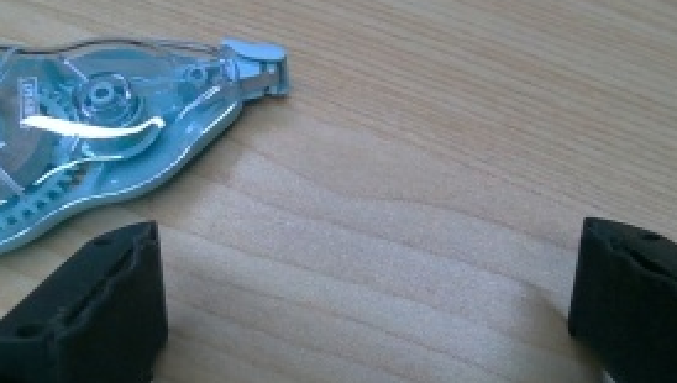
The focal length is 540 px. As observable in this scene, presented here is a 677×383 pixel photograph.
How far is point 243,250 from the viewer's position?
111 millimetres

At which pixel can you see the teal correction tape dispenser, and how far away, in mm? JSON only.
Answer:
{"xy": [28, 142], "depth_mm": 108}

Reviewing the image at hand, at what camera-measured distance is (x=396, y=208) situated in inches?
4.60

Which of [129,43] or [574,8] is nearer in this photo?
[129,43]

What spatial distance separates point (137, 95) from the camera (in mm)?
117

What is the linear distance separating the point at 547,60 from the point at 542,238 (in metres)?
0.052

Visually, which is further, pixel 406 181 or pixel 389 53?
pixel 389 53

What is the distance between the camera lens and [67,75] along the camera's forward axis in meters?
0.116

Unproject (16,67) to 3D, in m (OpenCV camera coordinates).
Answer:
(-0.069, -0.027, 0.114)

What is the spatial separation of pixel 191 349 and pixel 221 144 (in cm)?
4.8

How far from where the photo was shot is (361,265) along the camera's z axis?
110mm

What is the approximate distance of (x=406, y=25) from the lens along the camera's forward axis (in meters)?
0.146

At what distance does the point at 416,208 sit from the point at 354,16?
0.061 metres

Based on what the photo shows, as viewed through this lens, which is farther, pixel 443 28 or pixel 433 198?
pixel 443 28

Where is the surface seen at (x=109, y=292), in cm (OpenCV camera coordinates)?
(-2.9, 1.3, 6.7)

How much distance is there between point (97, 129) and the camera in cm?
11.2

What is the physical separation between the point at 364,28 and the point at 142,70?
0.059 m

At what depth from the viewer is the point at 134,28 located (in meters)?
0.143
